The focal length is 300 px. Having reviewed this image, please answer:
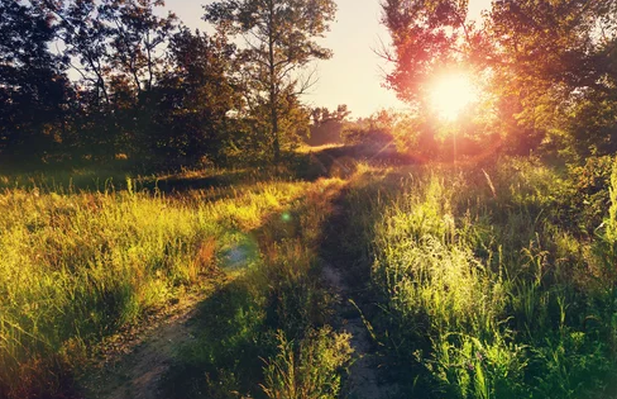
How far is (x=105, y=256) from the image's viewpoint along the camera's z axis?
5.07m

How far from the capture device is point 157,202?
817cm

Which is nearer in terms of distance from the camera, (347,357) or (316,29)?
(347,357)

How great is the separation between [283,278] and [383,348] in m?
2.08

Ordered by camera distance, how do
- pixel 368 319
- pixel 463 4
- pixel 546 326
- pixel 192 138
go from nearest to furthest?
pixel 546 326
pixel 368 319
pixel 463 4
pixel 192 138

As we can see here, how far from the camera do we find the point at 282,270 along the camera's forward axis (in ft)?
17.6

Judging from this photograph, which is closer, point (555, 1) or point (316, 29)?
point (555, 1)

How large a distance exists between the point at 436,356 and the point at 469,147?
21968mm

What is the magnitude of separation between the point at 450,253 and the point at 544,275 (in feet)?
4.12

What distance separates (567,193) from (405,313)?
546 cm

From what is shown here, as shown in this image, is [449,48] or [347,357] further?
[449,48]

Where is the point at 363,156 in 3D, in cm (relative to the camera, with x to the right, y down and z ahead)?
(499, -383, 2674)

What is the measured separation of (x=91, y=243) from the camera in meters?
5.56

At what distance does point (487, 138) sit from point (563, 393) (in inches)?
764

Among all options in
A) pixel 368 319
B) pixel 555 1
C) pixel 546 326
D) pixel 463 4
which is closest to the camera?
pixel 546 326

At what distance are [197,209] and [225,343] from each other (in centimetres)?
601

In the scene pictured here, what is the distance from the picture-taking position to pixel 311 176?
64.2 feet

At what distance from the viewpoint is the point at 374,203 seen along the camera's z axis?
8997 millimetres

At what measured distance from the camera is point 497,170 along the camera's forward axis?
1004 centimetres

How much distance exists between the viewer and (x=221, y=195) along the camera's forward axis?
11429 mm

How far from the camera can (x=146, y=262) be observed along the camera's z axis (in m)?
5.27

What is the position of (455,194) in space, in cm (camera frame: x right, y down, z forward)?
(407, -14, 806)

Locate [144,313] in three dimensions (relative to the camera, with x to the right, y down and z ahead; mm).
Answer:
(-2202, 1547, 4359)
